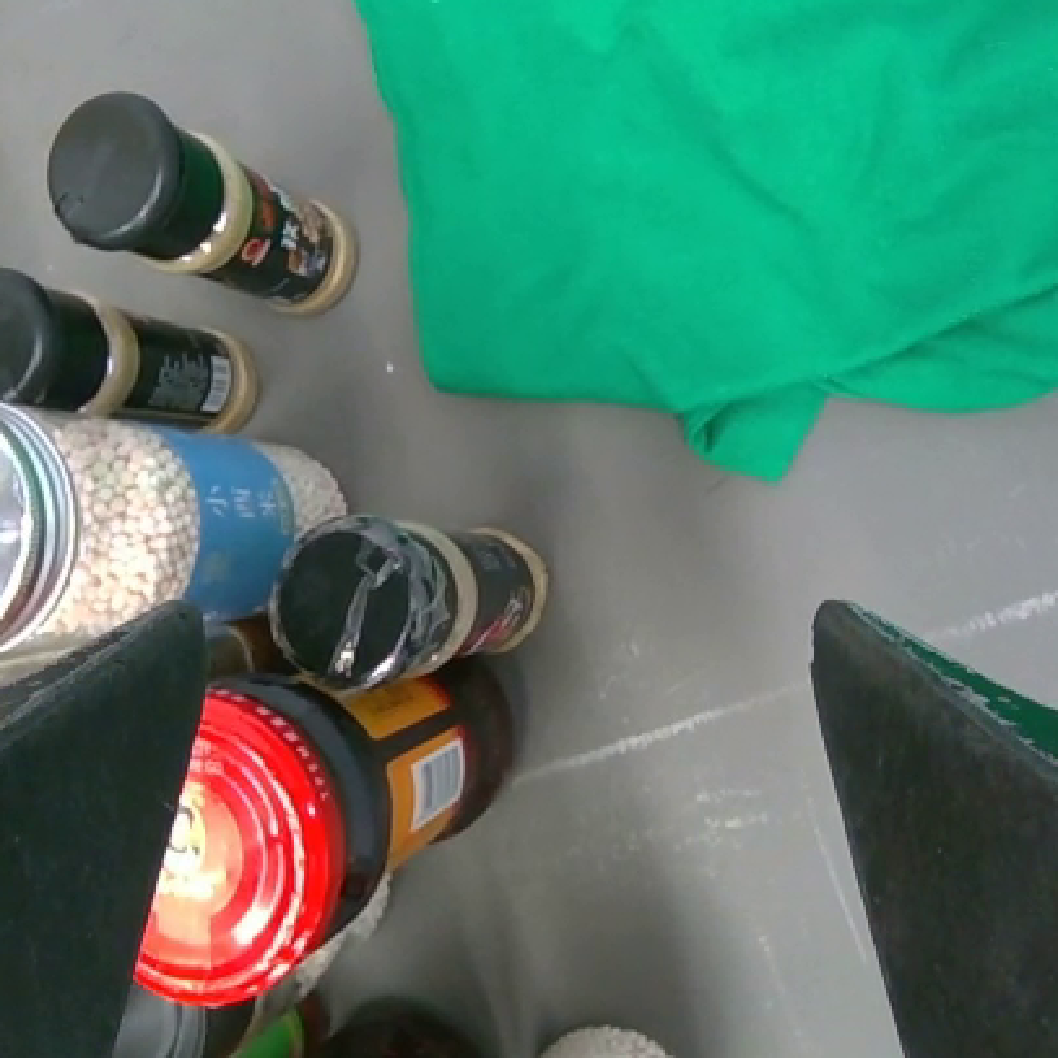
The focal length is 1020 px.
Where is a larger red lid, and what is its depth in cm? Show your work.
Pixel: (253, 864)
Edges: (217, 1005), (291, 727)
Span in pixels = sqrt((291 - 217)**2 + (1005 - 727)**2) = 288 px
Actual span ~ 6.0 cm
Distance from the camera = focal length * actual span / span in pixels = 1020 * 6.0 / 288 = 21.2 cm
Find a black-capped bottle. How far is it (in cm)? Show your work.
Pixel: (149, 188)
Edges: (182, 271), (223, 148)
Span in pixels = sqrt((223 - 182)**2 + (271 - 148)**2) = 130 px
Actual span ~ 3.6 cm
Distance from the camera = focal length * actual span / span in pixels = 1020 * 3.6 / 130 = 28.2 cm
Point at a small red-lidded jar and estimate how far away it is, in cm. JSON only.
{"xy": [315, 788], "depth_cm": 20.9}
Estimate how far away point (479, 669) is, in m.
0.321
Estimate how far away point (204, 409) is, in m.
0.342
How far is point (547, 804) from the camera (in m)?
0.332
